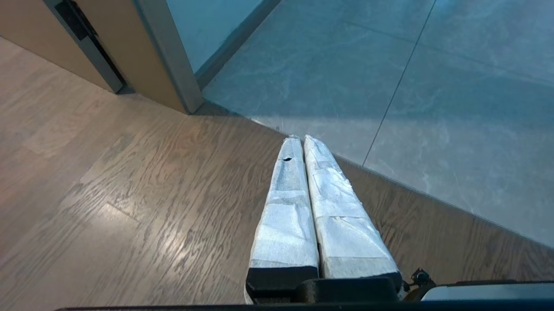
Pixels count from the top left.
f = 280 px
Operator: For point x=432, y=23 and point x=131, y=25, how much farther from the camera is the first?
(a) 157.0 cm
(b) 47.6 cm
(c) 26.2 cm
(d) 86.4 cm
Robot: (b)
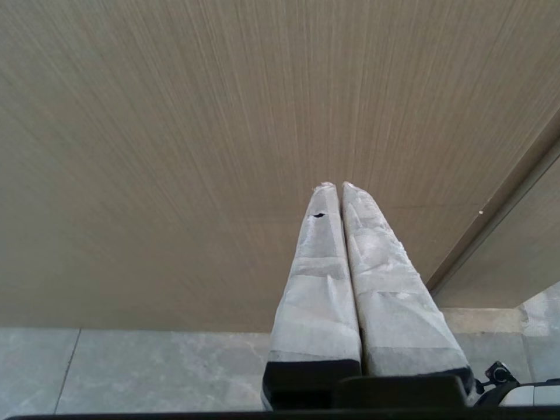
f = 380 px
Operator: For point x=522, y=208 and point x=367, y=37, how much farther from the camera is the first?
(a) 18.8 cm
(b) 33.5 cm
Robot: (a)
